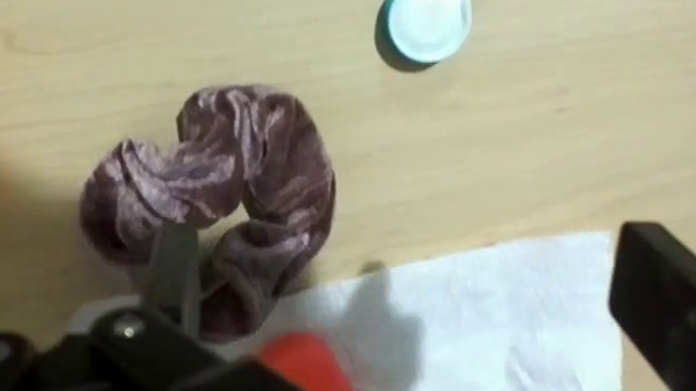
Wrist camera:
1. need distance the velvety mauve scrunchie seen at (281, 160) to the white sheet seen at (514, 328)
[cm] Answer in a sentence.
The 3D distance between the velvety mauve scrunchie seen at (281, 160) and the white sheet seen at (514, 328) comes to 12.4 centimetres.
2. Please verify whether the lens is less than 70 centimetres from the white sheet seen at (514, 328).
Yes
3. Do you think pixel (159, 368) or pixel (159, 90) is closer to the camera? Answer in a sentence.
Of pixel (159, 368) and pixel (159, 90), nearest the camera position is pixel (159, 368).
